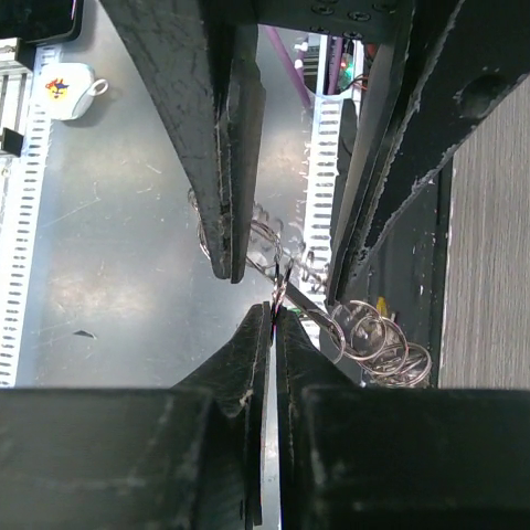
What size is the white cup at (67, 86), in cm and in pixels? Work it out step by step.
True size ~ 7.2 cm
Edges: (46, 109), (88, 65)
Size in the image = sqrt((88 - 46)**2 + (109 - 65)**2) = 61 px
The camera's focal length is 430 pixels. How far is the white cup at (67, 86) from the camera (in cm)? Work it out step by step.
Depth = focal length * true size / size in the image = 430 * 7.2 / 61 = 50.8 cm
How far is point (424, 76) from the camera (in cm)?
7.1
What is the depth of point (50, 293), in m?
0.507
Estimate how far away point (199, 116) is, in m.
0.084
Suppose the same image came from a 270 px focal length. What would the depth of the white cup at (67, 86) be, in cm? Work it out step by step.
Depth = focal length * true size / size in the image = 270 * 7.2 / 61 = 31.9 cm
